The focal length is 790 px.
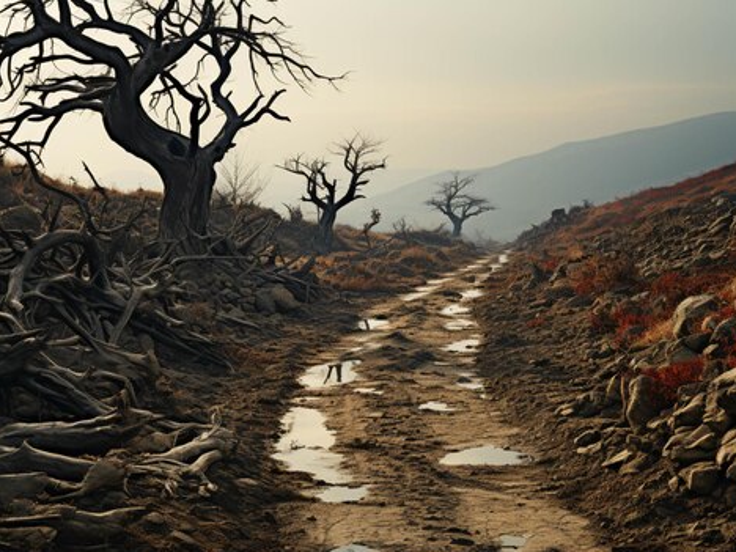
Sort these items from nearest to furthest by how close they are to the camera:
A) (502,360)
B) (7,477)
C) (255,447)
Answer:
(7,477) → (255,447) → (502,360)

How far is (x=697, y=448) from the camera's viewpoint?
737cm

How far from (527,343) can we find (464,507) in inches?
350

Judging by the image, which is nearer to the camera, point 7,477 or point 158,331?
point 7,477

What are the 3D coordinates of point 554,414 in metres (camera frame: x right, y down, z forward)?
(2.44, 1.82, 10.31)

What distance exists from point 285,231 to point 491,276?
18065mm

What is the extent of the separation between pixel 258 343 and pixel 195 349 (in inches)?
118

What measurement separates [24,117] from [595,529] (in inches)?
679

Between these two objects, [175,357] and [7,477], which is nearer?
[7,477]

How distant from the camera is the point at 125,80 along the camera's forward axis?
19.3m

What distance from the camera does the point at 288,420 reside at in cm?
1071

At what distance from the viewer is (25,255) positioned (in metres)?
11.1

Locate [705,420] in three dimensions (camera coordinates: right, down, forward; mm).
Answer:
(3250, 1394, 7580)

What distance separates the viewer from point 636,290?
17.1m

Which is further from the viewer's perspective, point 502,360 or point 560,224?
point 560,224

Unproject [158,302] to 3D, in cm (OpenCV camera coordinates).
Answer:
(-414, 53, 1547)

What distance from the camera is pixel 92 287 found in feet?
40.8

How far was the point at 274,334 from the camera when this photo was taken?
1796 centimetres

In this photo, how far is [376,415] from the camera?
10813 millimetres

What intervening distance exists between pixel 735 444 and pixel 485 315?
14237 mm

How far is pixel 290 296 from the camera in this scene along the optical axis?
21648mm

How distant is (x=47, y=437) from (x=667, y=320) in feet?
30.6

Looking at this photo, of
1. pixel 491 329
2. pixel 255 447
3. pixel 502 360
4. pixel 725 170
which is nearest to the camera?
pixel 255 447
